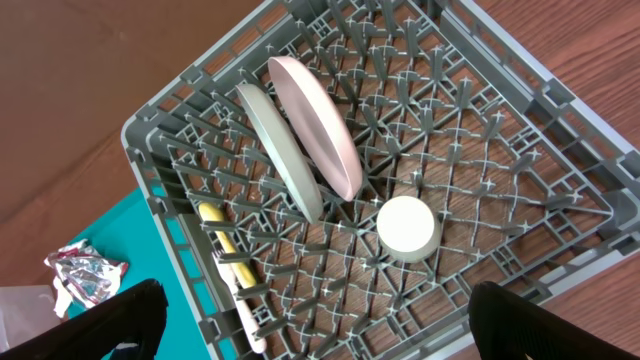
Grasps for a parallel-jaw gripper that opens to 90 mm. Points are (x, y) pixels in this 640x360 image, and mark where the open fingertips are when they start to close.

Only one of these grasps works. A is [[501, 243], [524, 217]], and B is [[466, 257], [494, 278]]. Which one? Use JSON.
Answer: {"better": "A", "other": "slips"}

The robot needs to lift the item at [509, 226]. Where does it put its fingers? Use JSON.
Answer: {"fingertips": [[466, 264], [520, 215]]}

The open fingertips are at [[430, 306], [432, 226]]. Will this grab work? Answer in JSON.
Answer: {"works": false, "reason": "finger_hits_object"}

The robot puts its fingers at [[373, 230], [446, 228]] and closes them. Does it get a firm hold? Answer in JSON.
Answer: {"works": true}

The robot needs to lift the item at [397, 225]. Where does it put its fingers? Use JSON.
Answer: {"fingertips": [[390, 264], [426, 194]]}

